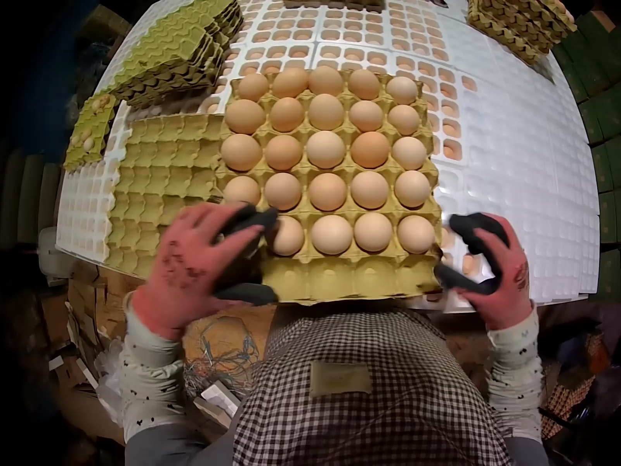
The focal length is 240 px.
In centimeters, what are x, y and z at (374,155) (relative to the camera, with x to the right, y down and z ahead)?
(7.0, -8.8, 25.2)

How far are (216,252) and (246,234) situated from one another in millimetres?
31

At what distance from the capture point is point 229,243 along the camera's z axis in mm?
193

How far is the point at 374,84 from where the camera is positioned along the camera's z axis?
0.856ft

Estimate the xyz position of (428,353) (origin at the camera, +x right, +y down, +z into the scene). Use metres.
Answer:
(0.137, 0.145, 0.234)

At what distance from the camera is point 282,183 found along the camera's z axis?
0.837 feet

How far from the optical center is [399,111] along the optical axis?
251 mm

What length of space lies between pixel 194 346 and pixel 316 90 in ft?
5.325

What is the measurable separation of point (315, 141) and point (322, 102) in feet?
0.176

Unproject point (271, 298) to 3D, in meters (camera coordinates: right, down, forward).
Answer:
(-0.044, 0.070, 0.252)

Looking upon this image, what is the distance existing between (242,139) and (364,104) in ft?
0.489

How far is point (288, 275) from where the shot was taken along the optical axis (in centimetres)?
29.4

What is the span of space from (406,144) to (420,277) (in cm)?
16.4

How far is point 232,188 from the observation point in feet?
0.819

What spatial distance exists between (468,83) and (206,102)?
0.661 metres

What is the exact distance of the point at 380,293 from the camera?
0.251 metres

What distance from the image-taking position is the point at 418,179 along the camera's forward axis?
24.0 centimetres

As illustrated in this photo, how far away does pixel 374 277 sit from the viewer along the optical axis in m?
0.281
